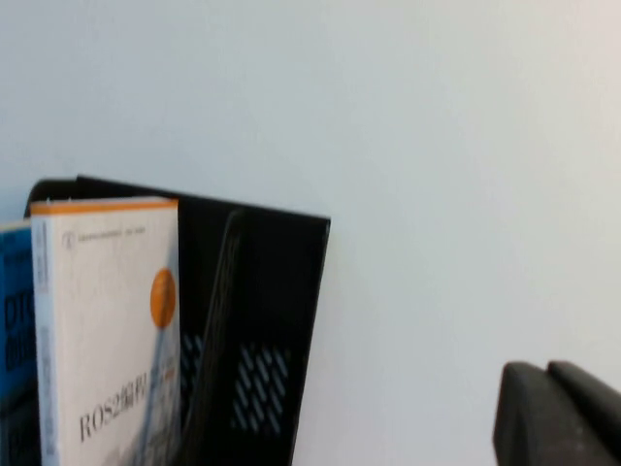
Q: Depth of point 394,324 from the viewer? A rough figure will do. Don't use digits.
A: Five hundred ninety-two millimetres
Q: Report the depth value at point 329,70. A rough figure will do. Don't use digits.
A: Five hundred seventy-eight millimetres
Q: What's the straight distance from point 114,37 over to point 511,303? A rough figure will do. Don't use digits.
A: Four hundred seventy-eight millimetres
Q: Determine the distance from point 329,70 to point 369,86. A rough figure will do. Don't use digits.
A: Forty-two millimetres
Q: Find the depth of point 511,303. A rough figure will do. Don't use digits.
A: Five hundred seventy-six millimetres
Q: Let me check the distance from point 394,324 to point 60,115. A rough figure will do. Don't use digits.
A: Four hundred seven millimetres
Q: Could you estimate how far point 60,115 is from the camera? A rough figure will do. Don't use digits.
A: Six hundred eighteen millimetres
